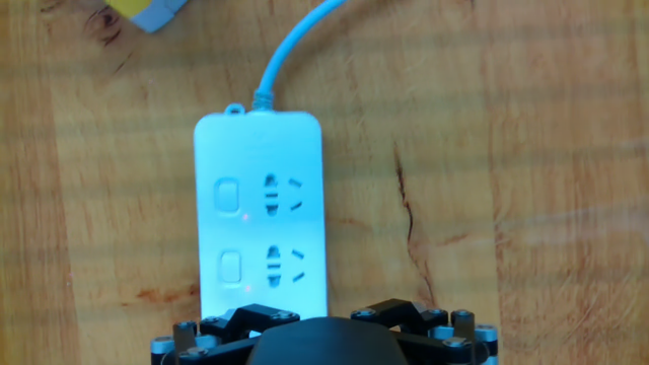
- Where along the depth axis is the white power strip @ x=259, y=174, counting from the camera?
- 0.266 meters
